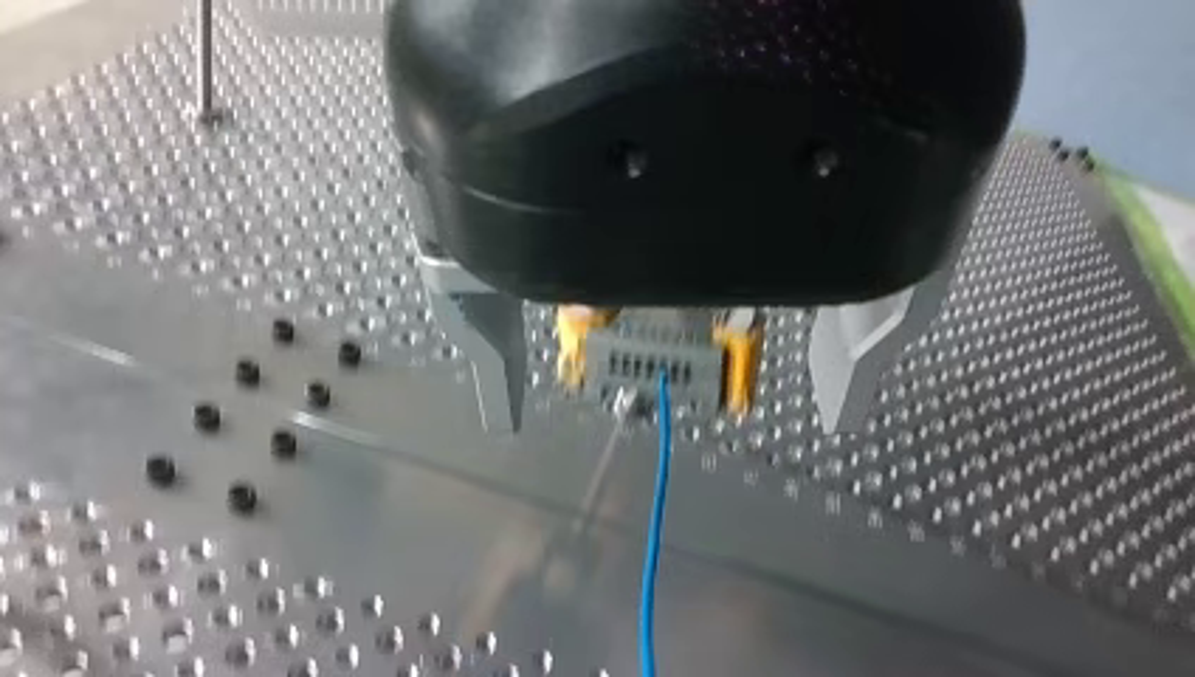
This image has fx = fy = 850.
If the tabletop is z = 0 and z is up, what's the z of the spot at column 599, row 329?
It's 8.9cm up.

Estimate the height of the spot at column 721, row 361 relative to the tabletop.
It's 9.5cm up.

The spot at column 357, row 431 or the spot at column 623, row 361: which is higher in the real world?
It's the spot at column 623, row 361.

